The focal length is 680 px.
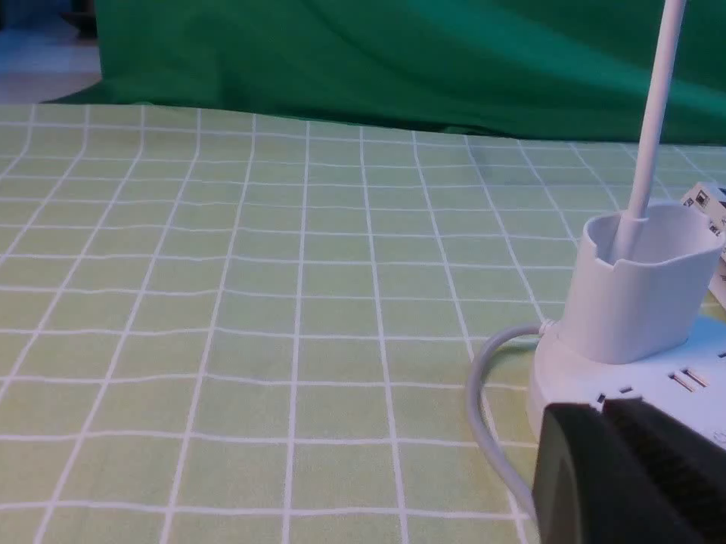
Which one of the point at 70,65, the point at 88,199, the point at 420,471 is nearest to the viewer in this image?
the point at 420,471

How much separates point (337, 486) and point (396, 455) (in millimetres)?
32

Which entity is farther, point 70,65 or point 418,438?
point 70,65

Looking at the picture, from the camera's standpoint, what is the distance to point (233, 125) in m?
0.63

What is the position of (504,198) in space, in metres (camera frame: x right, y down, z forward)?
(0.112, -0.058, 0.547)

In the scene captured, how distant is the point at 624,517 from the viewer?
3.48 inches

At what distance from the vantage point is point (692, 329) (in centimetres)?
35.6

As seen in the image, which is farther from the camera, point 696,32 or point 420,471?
point 696,32

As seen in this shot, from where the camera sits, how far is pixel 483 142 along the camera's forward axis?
63.8 centimetres

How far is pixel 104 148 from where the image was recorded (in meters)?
0.59

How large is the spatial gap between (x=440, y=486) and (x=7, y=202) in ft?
1.29

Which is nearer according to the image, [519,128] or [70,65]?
[519,128]

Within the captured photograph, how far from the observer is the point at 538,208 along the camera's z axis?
0.53m

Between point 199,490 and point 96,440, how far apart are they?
0.06 meters

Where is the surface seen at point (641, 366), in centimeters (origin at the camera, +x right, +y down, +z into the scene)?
(13.1, 4.5, 32.8)

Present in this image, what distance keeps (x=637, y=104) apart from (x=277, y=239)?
36.5 cm

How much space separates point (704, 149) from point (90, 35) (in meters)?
0.75

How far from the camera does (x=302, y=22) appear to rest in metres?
0.60

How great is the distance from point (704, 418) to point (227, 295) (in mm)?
266

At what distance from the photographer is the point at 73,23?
0.91 metres

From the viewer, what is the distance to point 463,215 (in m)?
0.52

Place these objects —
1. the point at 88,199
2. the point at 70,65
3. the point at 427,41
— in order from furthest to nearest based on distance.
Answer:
the point at 70,65
the point at 427,41
the point at 88,199

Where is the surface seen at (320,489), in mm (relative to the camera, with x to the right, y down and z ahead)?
(-19, 96, 300)
